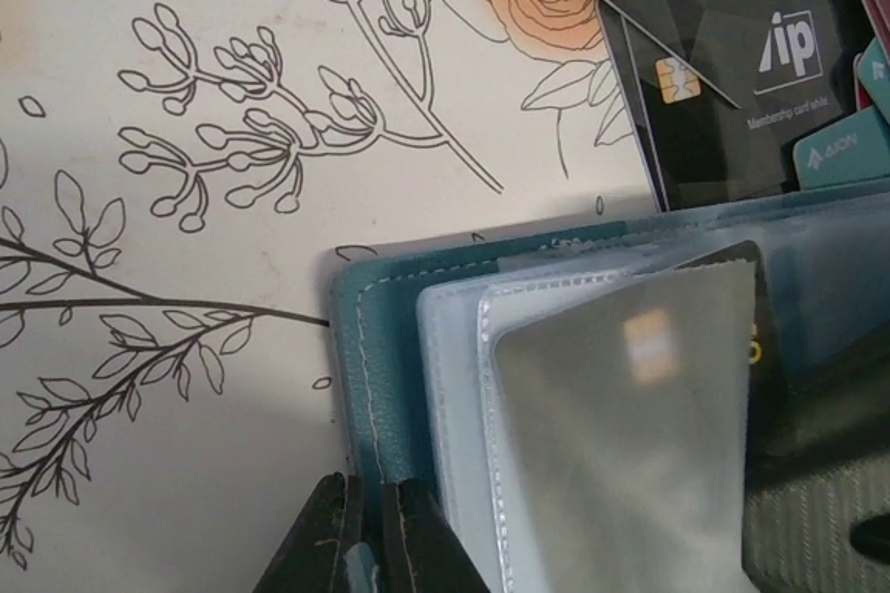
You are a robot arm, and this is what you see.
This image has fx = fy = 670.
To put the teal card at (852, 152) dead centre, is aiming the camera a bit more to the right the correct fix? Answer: Yes
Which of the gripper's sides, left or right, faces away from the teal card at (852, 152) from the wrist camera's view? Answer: Left
